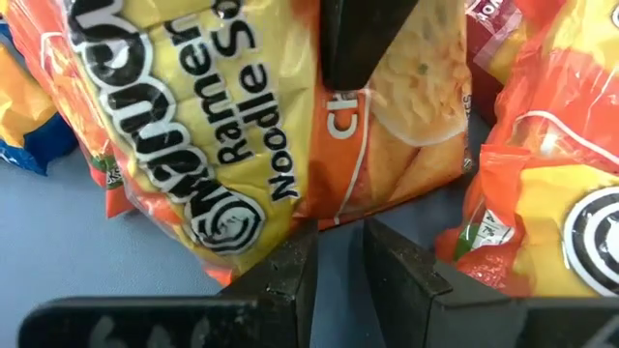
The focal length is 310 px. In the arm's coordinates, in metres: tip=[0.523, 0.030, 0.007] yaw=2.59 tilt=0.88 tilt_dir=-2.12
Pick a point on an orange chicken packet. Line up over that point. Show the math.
Orange chicken packet: pixel (289, 115)
Where the gripper would land: (341, 231)
Offset right in the image ≈ -0.016 m
Offset up in the image ≈ 0.014 m
Image right, in the arm's axes = (cos(yaw), sin(yaw)) = (cos(2.59), sin(2.59)) = (-0.852, 0.524)
Image up, in the arm's axes = (-sin(yaw), cos(yaw)) = (-0.524, -0.852)
Move = offset right · image right + offset up · image up = -0.016 · (-0.852, 0.524) + 0.014 · (-0.524, -0.852) = (0.006, -0.020) m
Goal = tip + move = (0.523, 0.030) + (0.006, -0.020) = (0.529, 0.010) m
Distance to move = √(0.006² + (-0.020)²) = 0.021 m
Already lined up (within 0.02 m)? 0.021 ≥ 0.02, so no
